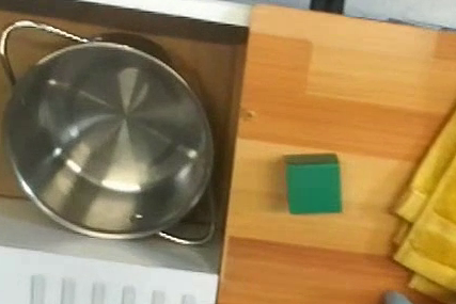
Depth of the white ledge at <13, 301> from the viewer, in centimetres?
48.0 centimetres

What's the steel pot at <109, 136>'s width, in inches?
5.0 inches

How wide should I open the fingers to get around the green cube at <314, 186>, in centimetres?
3.3 centimetres

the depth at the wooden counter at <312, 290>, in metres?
0.485 metres

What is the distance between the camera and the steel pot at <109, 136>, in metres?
0.513 metres

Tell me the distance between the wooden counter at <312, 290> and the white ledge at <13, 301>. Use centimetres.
18.3 centimetres

